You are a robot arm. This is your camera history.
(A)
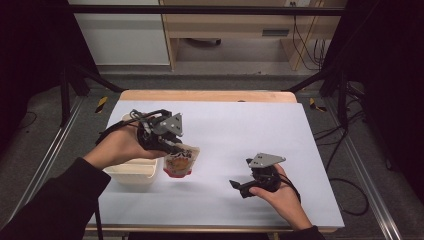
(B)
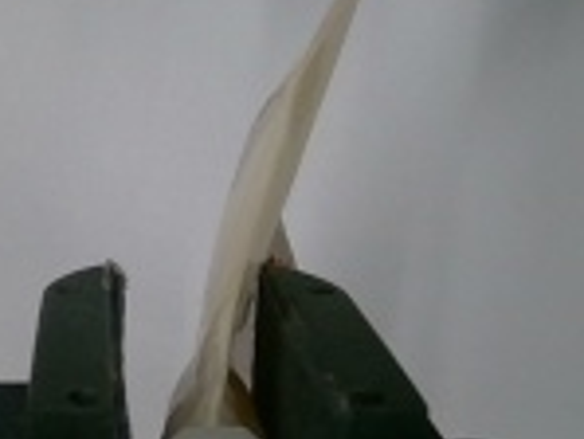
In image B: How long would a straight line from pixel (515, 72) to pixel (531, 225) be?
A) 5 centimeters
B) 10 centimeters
A
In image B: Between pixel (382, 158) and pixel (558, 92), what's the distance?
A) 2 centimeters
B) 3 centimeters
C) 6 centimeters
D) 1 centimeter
C
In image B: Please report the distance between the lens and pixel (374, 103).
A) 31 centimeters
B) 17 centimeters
A
